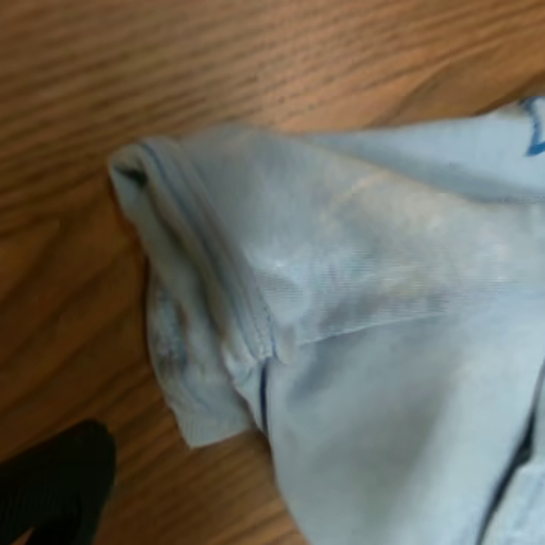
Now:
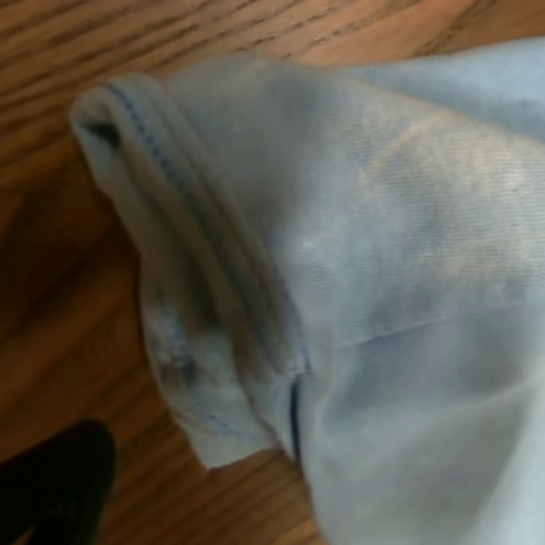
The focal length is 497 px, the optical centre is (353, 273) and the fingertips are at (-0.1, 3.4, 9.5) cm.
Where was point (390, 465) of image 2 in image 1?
[339, 439]
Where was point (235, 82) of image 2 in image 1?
[232, 145]
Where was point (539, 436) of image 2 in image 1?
[459, 425]
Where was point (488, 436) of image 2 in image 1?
[417, 421]
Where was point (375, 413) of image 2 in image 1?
[326, 396]
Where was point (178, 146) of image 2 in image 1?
[190, 190]
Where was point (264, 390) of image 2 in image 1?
[241, 368]
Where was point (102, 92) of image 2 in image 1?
[137, 148]
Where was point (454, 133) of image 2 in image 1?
[391, 187]
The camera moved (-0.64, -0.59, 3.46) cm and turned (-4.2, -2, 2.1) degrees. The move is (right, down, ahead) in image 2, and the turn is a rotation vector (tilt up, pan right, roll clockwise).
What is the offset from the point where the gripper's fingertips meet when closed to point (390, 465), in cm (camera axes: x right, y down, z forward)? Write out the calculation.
Same point in image 1: (339, 439)
Lens distortion: small
With the camera's turn undone = (339, 439) rotated by (4.2, 2, -2.1) degrees = (362, 399)
Parallax in y = 399 - 465 = -66 px
Pixels from centre = 399 - 273 = 126 px
Depth = (focal length * move down - pixels from centre * move ahead) / parallax = (497 * (-0.59) - 126 * 3.46) / (-66) = (-293.23 - 435.96) / (-66) = -729.19 / (-66) = 11.0 cm
Right of the camera = (x - centre x) * depth / focal length = (390 - 353) * 11.0 / 497 = 0.8 cm
Down from the camera = (y - centre y) * depth / focal length = (465 - 273) * 11.0 / 497 = 4.2 cm
Offset = (right, down, depth) - fingertips = (0.8, 4.2, 11.0) - (-0.1, 3.4, 9.5) = (0.9, 0.8, 1.5) cm
Is that point where the fingertips would close? maybe
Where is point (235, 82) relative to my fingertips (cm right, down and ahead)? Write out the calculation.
Same point in image 1: (232, 145)
Lens distortion: small
With the camera's turn undone = (232, 145) rotated by (4.2, 2, -2.1) degrees = (243, 111)
Parallax in y = 111 - 82 = 29 px
Pixels from centre = 111 - 273 = -162 px
Depth = (focal length * move down - pixels from centre * move ahead) / parallax = (497 * (-0.59) - (-162) * 3.46) / 29 = (-293.23 - (-560.52)) / 29 = 267.29 / 29 = 9.2 cm
Right of the camera = (x - centre x) * depth / focal length = (235 - 353) * 9.2 / 497 = -2.2 cm
Down from the camera = (y - centre y) * depth / focal length = (82 - 273) * 9.2 / 497 = -3.5 cm
Offset = (right, down, depth) - fingertips = (-2.2, -3.5, 9.2) - (-0.1, 3.4, 9.5) = (-2.1, -6.9, -0.3) cm
Is that point where the fingertips would close? no
